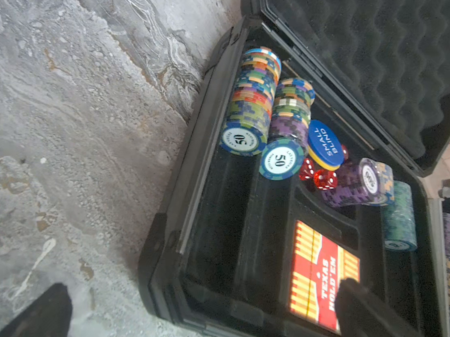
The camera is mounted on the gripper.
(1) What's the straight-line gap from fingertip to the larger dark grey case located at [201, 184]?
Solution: 0.063 m.
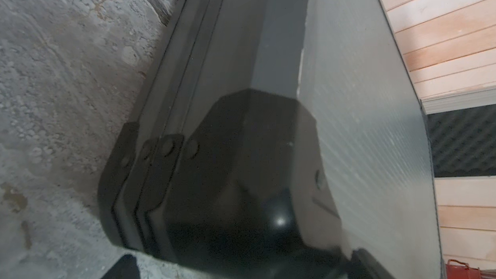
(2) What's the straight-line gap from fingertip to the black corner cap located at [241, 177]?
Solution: 0.042 m.
